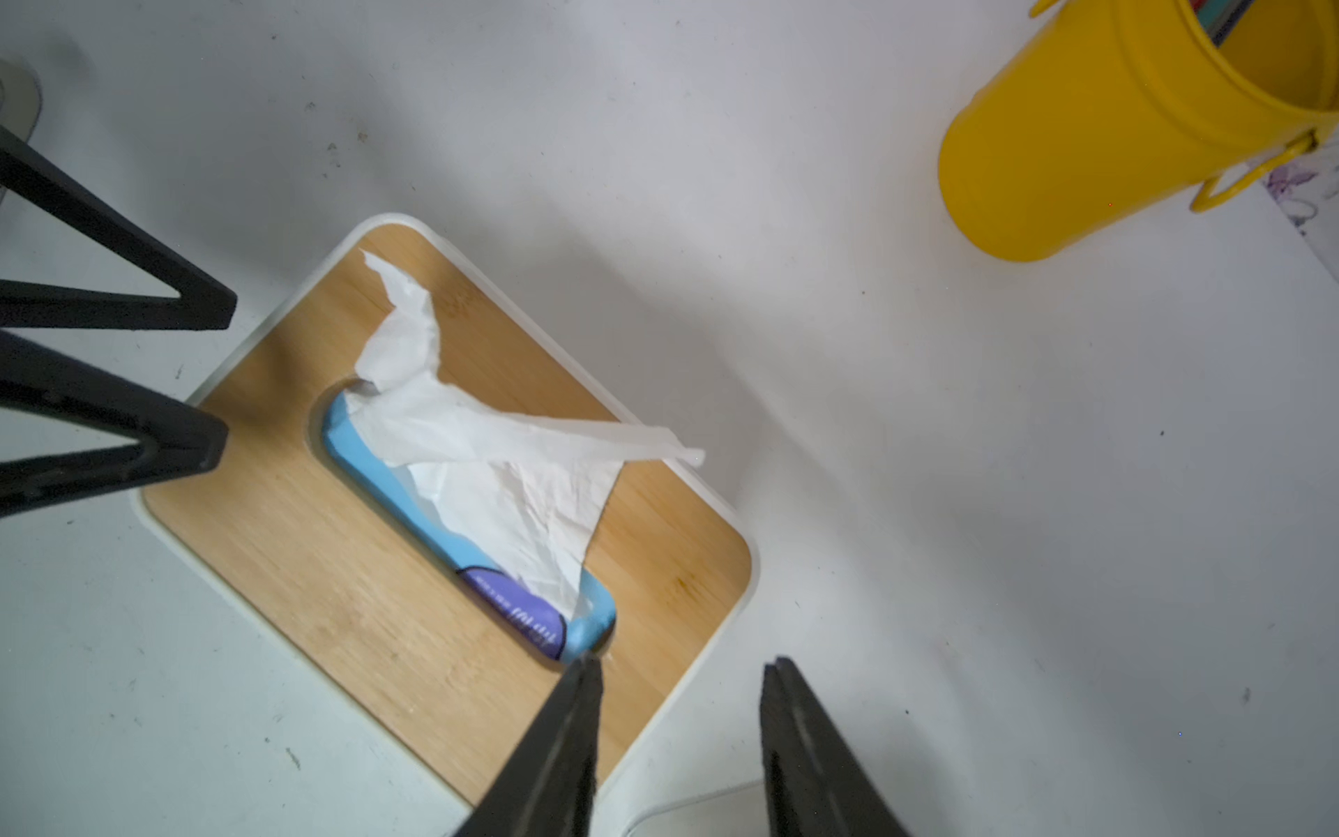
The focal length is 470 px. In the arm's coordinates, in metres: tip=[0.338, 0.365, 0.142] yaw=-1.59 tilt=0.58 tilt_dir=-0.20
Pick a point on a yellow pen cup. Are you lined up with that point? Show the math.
Yellow pen cup: at (1086, 144)
Spot straight below the gripper: (653, 599)
Gap right in the picture ≈ 0.190 m
Gap up in the picture ≈ 0.174 m
Picture right, in the arm's axes = (cos(yaw), sin(yaw)) = (cos(-1.59), sin(-1.59)) = (-0.019, -1.000)
Picture up, in the arm's axes = (-sin(yaw), cos(yaw)) = (1.000, -0.019)
Move = gap right × picture right + gap up × picture up = 0.190 × (-0.019, -1.000) + 0.174 × (1.000, -0.019) = (0.170, -0.193) m
Target = tip + move = (0.338, 0.365) + (0.170, -0.193) = (0.508, 0.172) m
Distance to move = √(0.170² + (-0.193)²) = 0.257 m
Lined up (within 0.02 m)? 0.257 ≥ 0.02, so no
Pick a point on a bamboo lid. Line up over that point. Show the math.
Bamboo lid: at (349, 566)
Spot straight below the gripper: (653, 599)
Gap right in the picture ≈ -0.094 m
Gap up in the picture ≈ 0.012 m
Picture right, in the arm's axes = (cos(yaw), sin(yaw)) = (cos(-1.59), sin(-1.59)) = (-0.019, -1.000)
Picture up, in the arm's axes = (-sin(yaw), cos(yaw)) = (1.000, -0.019)
Move = gap right × picture right + gap up × picture up = -0.094 × (-0.019, -1.000) + 0.012 × (1.000, -0.019) = (0.014, 0.094) m
Target = tip + move = (0.338, 0.365) + (0.014, 0.094) = (0.352, 0.459) m
Distance to move = √(0.014² + 0.094²) = 0.095 m
Lined up already (within 0.02 m)? 0.095 ≥ 0.02, so no
